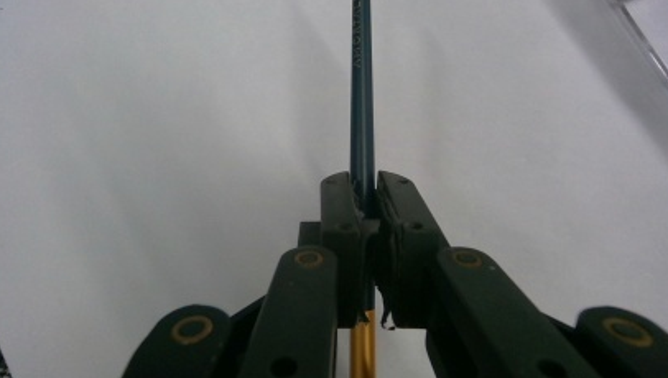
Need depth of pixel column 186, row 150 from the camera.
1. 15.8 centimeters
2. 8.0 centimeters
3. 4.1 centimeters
1
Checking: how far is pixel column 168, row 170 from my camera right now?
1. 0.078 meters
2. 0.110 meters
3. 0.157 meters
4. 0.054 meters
3
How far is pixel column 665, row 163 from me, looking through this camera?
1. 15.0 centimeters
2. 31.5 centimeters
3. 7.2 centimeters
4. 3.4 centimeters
1
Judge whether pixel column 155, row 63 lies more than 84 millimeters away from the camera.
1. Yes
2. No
1
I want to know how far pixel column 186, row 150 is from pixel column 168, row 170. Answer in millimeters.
12 millimeters.
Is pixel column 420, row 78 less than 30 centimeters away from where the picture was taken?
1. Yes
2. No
1
